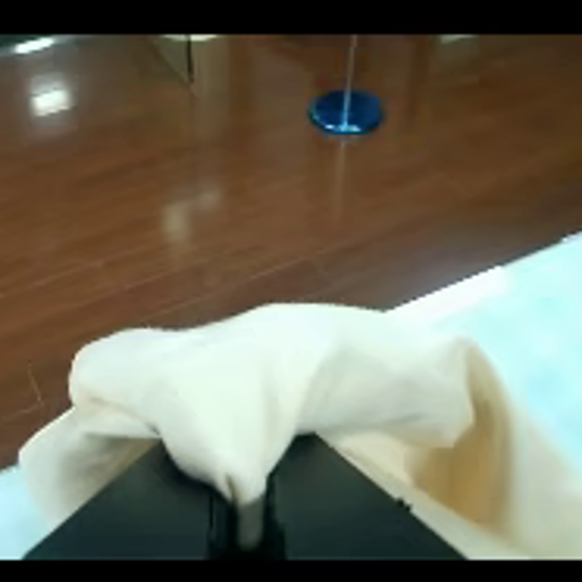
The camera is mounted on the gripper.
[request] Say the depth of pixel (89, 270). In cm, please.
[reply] ~198.0 cm
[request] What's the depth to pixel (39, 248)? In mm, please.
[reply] ~2034 mm
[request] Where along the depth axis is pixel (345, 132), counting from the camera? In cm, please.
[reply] ~242.3 cm
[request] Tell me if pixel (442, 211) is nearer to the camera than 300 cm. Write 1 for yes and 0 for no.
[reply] 1
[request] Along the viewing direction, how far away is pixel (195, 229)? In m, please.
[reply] ~2.102 m
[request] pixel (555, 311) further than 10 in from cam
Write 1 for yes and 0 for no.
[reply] 1
